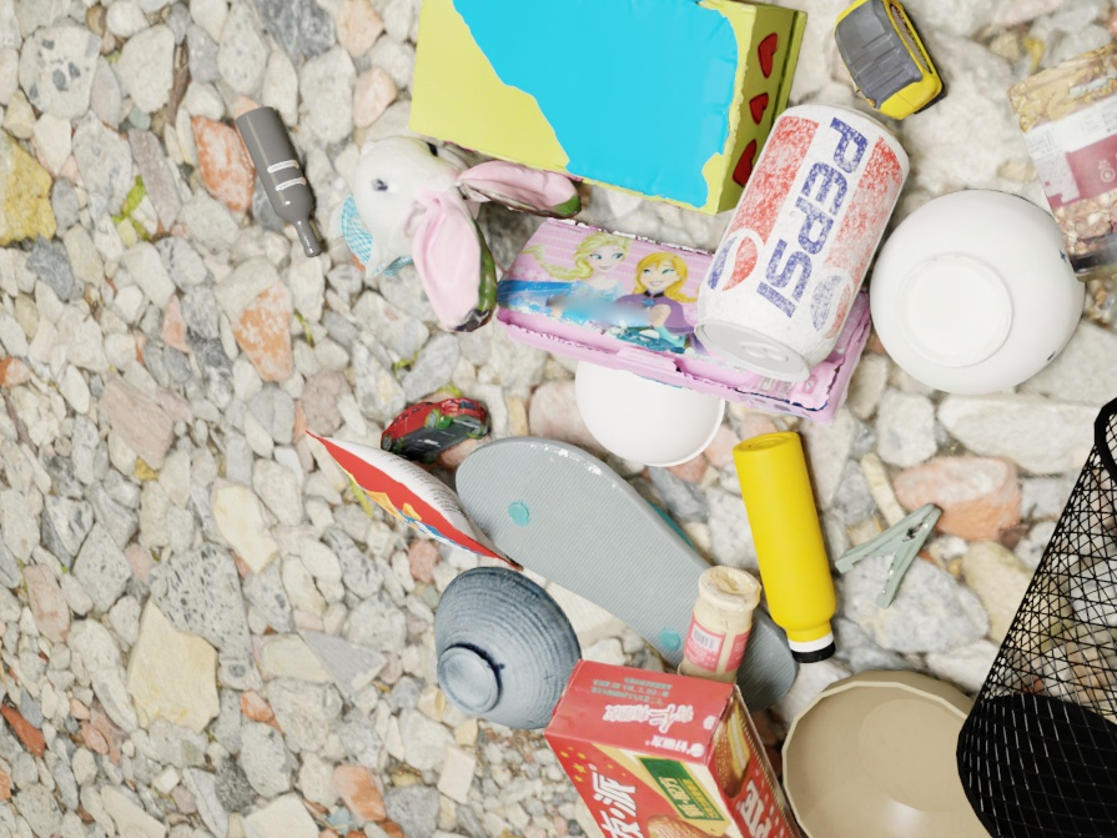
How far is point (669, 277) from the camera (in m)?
0.669
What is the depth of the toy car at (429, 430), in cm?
84.0
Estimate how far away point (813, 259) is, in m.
0.579
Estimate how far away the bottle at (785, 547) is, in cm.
72.3
